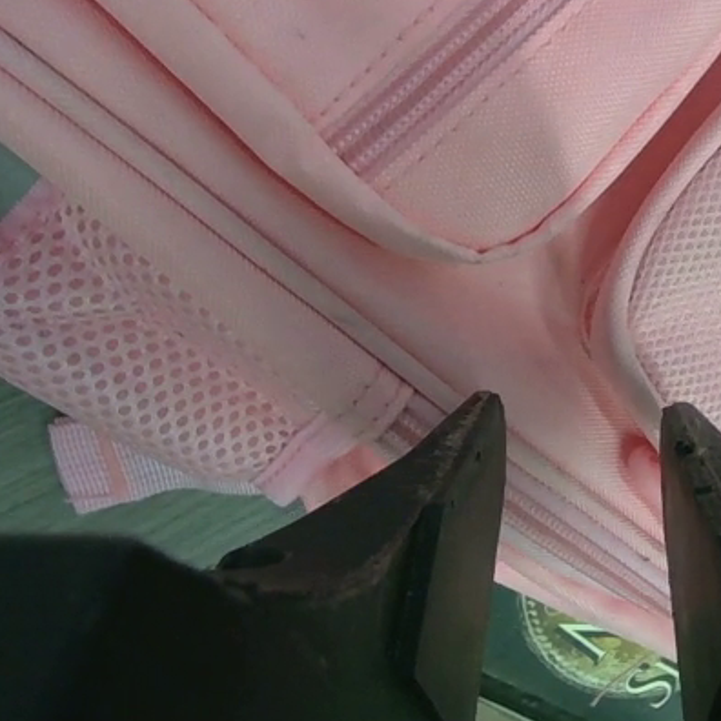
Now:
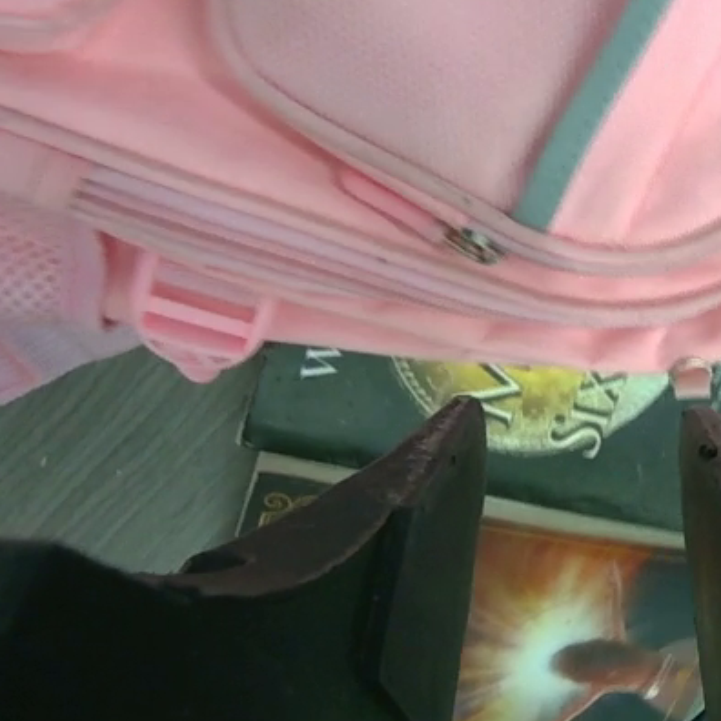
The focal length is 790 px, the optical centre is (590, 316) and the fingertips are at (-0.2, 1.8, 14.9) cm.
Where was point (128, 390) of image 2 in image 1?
[220, 525]
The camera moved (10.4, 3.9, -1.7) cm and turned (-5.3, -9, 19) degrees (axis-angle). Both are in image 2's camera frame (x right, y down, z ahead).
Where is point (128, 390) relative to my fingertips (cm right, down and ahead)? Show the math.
Match in image 1: (220, 525)
Lens distortion: small
Corrected for the turn = (220, 525) rotated by (5.3, 9, -19) degrees = (435, 522)
Disparity in x = 435 - 128 = 307 px
Pixels from centre = 435 - 590 = -155 px
Depth = (focal length * move right - pixels from centre * move ahead) / disparity = (790 * 10.4 - (-155) * (-1.7)) / 307 = (8216 - 263.5) / 307 = 7952.5 / 307 = 25.9 cm
Right of the camera ≈ -15.3 cm
Down from the camera ≈ 2.5 cm
Offset = (right, down, depth) - fingertips = (-15.3, 2.5, 25.9) - (-0.2, 1.8, 14.9) = (-15.1, 0.7, 11.0) cm
Is that point where the fingertips would close? no
